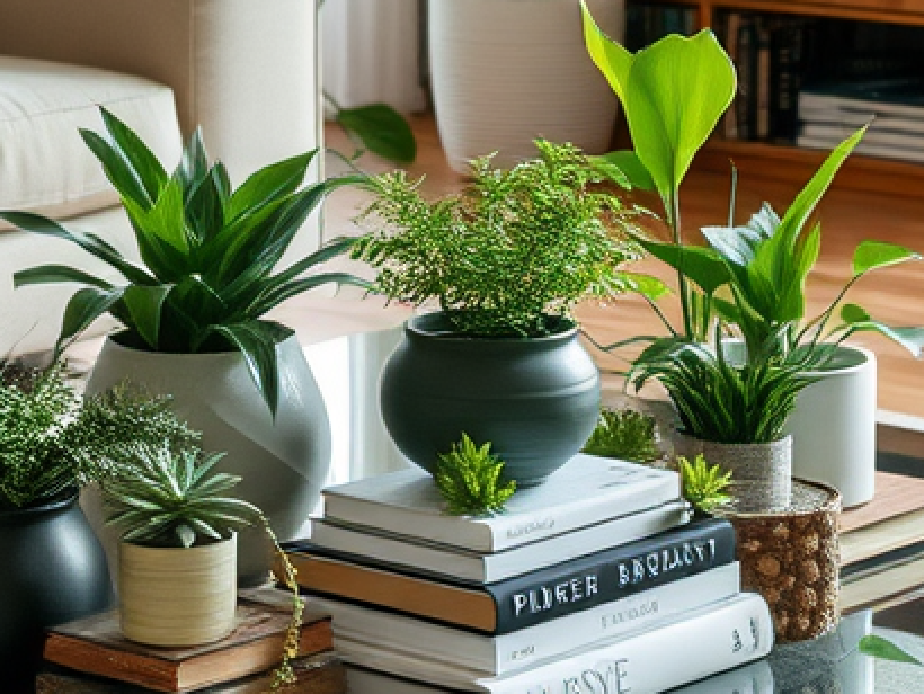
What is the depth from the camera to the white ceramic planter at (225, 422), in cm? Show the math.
Edges: (239, 354), (239, 583)
Real size across the line of sight ≈ 16.7 cm
Size in the image = 583 − 354 = 229 px
Focal length ≈ 3430 px
Distance from the camera = focal length × real size / size in the image = 3430 × 16.7 / 229 = 250.1 cm
